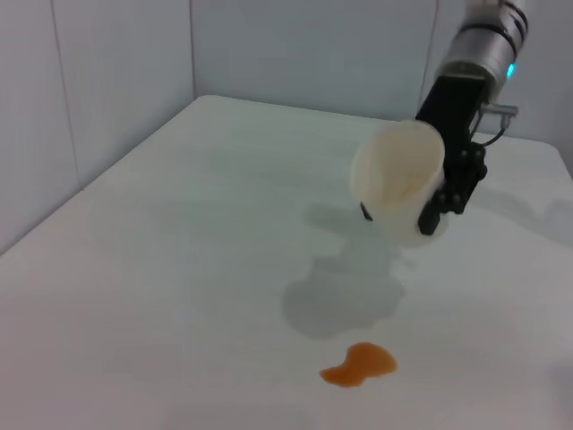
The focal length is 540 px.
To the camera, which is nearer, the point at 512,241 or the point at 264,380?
the point at 264,380

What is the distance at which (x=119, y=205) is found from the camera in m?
0.601

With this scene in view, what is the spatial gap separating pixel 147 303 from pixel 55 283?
0.085 meters

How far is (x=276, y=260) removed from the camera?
21.15 inches

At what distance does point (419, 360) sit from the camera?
0.437 metres

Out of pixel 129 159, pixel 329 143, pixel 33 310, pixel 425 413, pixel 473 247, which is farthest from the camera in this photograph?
pixel 329 143

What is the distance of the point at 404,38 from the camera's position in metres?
0.798

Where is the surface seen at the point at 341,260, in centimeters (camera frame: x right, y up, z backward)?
(6.1, -4.3, -54.6)

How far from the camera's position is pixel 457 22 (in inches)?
30.45

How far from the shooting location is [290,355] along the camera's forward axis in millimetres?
431

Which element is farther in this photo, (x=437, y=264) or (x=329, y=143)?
(x=329, y=143)

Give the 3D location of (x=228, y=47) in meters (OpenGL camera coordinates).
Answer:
(-0.080, 0.264, -0.852)

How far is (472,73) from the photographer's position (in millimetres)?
450

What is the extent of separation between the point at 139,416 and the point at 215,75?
62.7 centimetres

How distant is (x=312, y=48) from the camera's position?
2.723 feet

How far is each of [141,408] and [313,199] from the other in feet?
1.108

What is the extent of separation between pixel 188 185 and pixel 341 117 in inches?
13.00
